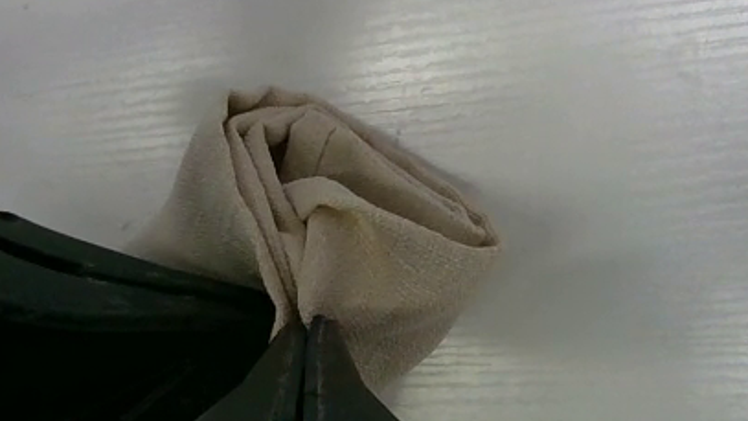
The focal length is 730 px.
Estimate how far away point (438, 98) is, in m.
0.180
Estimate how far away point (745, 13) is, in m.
0.156
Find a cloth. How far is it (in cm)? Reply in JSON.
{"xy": [298, 203], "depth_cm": 16.1}
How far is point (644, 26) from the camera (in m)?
0.163
